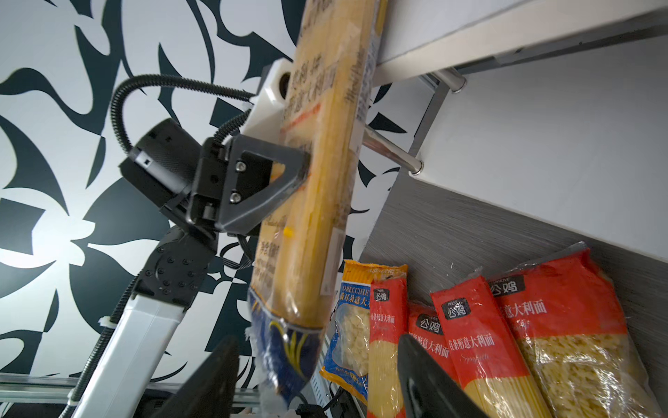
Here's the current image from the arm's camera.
In terms of distance to the camera, between point (x=479, y=295) and point (x=302, y=366) the larger belongs to point (x=479, y=295).
In terms of distance to the camera, between point (x=256, y=118) and point (x=48, y=224) the larger belongs to point (x=48, y=224).
In terms of distance to the camera, between point (x=498, y=18) and point (x=520, y=154) the larger belongs to point (x=520, y=154).
